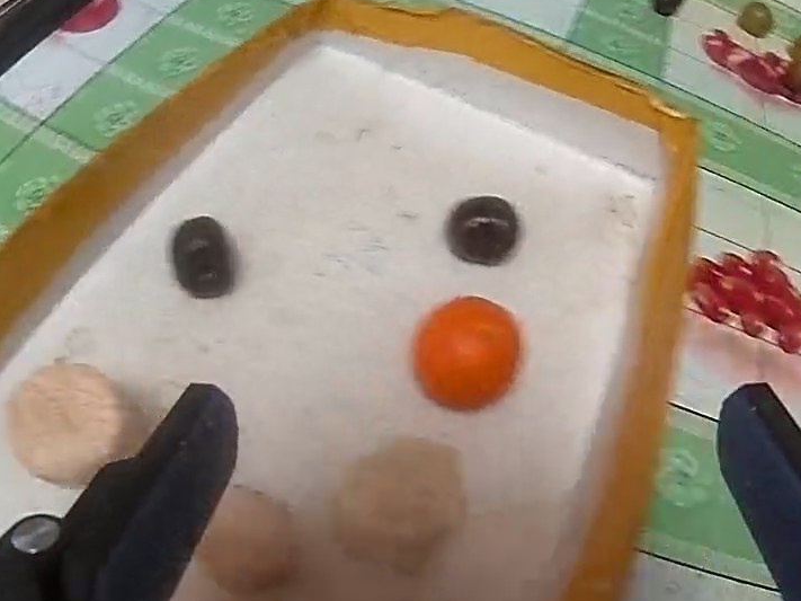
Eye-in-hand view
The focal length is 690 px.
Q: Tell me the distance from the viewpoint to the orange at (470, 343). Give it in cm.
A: approx. 20.2 cm
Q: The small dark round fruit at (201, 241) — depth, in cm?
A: approx. 20.8 cm
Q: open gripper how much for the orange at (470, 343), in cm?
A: approx. 3.2 cm
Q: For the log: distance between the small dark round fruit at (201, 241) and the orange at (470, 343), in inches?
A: approx. 3.6 in
